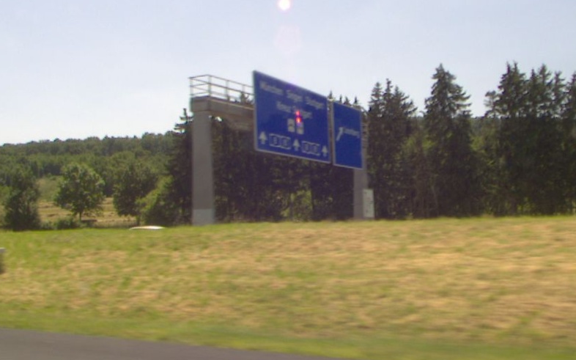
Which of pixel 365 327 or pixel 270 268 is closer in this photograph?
pixel 365 327

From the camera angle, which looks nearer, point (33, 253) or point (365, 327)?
point (365, 327)

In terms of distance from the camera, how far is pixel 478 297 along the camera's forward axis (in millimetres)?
13163

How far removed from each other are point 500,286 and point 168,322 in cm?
661

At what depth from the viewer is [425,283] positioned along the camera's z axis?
14603mm

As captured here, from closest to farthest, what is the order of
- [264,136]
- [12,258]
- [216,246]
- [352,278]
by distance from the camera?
[352,278] < [216,246] < [12,258] < [264,136]

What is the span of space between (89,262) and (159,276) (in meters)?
4.34

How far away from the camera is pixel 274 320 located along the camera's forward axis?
1431cm

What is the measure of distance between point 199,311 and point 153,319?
1030 millimetres

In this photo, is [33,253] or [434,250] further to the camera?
[33,253]

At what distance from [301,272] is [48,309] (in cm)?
626

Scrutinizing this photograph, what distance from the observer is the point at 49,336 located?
1188 centimetres

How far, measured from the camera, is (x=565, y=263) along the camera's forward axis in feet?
48.5

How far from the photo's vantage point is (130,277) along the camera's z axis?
1862 centimetres

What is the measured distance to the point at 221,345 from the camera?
36.2ft

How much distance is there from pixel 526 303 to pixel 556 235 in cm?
573

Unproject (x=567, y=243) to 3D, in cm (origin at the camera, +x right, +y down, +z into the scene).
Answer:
(661, 143, 1677)

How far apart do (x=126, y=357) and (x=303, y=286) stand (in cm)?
685

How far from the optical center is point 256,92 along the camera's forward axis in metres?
38.0

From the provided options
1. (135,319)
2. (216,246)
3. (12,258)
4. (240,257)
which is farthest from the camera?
(12,258)

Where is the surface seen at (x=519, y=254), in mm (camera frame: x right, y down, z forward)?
(5264, 1613, 16092)

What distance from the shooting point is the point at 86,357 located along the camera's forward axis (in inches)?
379

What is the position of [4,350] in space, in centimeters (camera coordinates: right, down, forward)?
(-408, 236, 1034)
